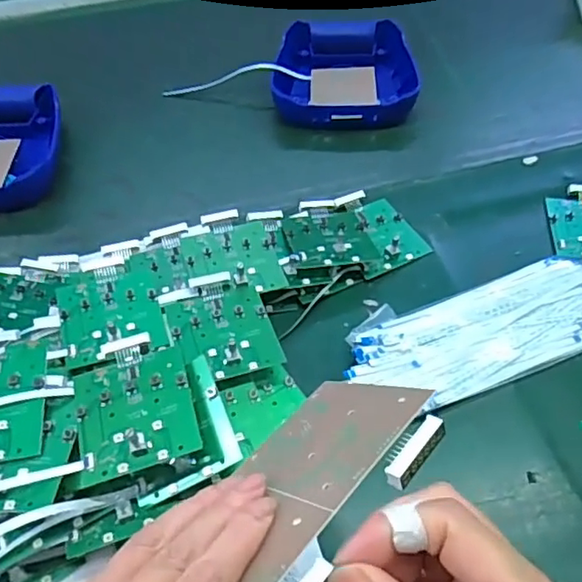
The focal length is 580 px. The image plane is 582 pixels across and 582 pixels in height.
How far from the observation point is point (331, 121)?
0.670 metres

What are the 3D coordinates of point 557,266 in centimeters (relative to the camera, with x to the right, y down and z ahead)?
(24.2, -2.2, 52.6)

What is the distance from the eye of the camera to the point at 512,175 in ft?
2.013

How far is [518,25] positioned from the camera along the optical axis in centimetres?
86.9

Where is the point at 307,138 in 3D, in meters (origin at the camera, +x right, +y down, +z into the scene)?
(0.020, -0.182, 0.690)

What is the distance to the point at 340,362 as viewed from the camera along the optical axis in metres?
0.466

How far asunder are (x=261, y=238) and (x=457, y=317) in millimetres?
182

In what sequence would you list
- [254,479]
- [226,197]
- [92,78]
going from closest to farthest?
[254,479], [226,197], [92,78]

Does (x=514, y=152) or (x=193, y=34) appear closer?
(x=514, y=152)

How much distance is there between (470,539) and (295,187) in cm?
50.9

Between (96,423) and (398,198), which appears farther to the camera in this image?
(398,198)

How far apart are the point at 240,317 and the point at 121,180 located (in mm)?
278

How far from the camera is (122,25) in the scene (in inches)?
32.92

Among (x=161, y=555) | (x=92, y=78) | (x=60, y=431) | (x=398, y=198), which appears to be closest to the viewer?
(x=161, y=555)

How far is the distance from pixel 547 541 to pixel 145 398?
28.1 centimetres

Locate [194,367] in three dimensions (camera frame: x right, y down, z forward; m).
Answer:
(-0.068, 0.054, 0.409)

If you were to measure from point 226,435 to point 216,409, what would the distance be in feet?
0.061

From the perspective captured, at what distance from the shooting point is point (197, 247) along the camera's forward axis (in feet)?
1.659

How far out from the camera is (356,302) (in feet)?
1.676

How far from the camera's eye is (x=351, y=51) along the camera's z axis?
0.749 metres

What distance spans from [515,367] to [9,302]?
0.416m

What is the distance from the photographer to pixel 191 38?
87.8 cm

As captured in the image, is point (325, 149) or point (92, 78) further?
point (92, 78)
